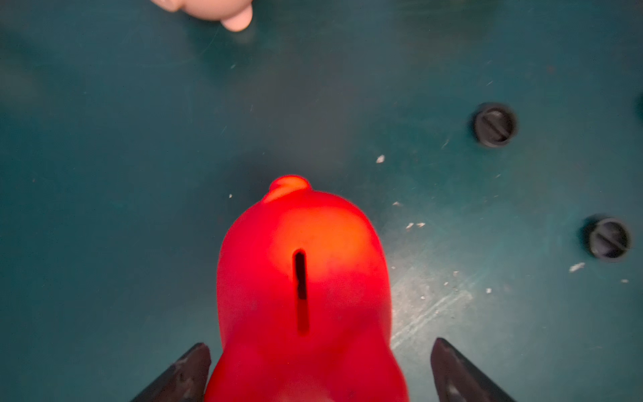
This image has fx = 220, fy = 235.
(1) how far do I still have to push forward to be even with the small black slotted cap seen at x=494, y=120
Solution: Approx. 0.139 m
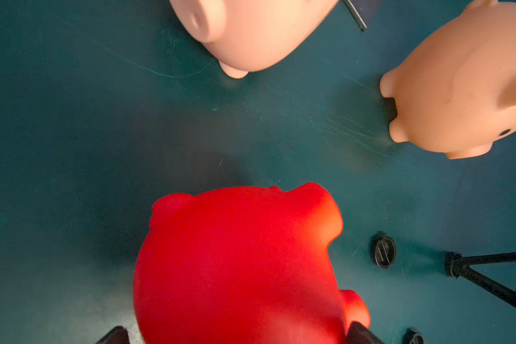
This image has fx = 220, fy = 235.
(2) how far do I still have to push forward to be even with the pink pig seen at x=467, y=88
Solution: Approx. 0.129 m
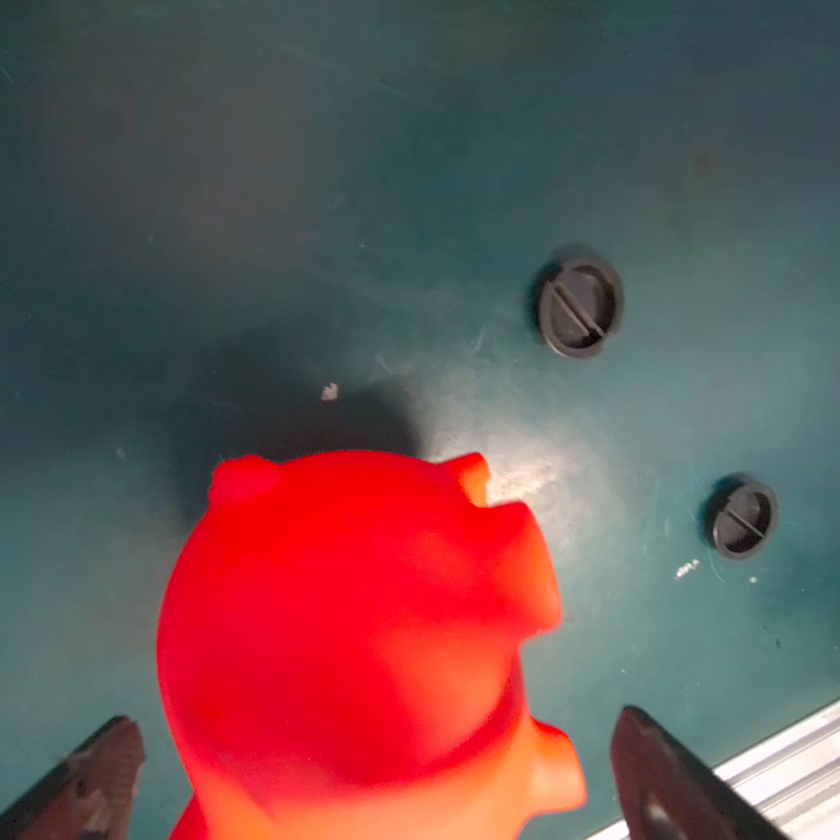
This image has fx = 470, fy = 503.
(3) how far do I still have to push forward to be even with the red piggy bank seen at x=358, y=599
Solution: Approx. 0.013 m
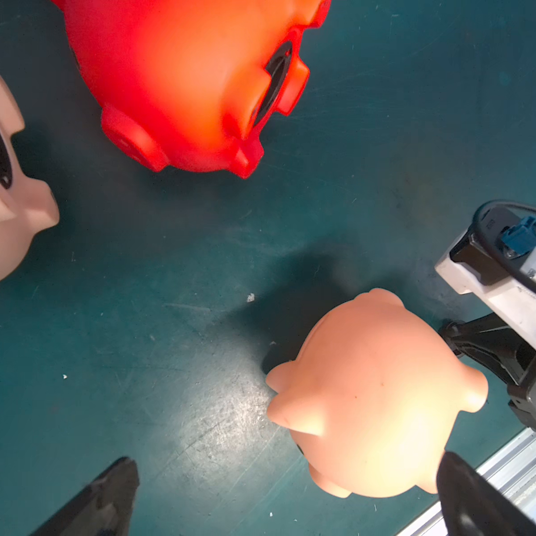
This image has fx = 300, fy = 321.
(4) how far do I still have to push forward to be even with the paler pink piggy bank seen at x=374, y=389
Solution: Approx. 0.049 m
